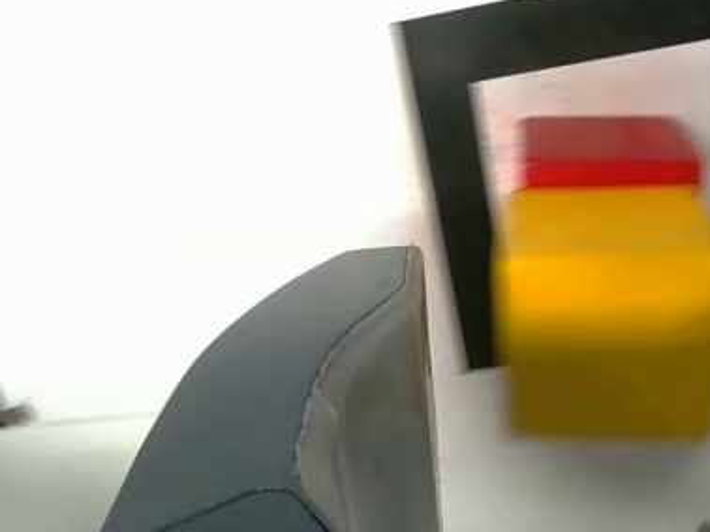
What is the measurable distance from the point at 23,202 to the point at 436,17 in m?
0.138

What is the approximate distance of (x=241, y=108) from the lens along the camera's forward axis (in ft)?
0.689

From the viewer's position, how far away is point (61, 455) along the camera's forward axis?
0.279 metres

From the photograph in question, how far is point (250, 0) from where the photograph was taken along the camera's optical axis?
0.198 meters

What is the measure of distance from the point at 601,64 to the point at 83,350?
0.188 metres

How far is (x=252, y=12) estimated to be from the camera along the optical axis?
0.199 meters

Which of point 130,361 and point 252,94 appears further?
point 130,361

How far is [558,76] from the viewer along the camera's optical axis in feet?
0.624

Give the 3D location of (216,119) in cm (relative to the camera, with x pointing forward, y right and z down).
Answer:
(21.3, -3.8, -4.1)

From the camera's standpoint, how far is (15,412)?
0.274 meters

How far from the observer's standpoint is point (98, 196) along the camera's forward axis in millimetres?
230

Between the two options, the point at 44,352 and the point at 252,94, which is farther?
the point at 44,352

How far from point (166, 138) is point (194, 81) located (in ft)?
0.063

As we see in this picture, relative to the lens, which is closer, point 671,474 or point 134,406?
point 671,474

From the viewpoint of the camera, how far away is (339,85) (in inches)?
7.96

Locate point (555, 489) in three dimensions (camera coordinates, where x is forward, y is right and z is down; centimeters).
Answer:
(24.4, 6.9, 7.7)

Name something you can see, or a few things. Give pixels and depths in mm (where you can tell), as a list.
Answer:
- red cube (611, 153): 169 mm
- yellow cube (618, 324)

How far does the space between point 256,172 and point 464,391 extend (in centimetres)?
9.5
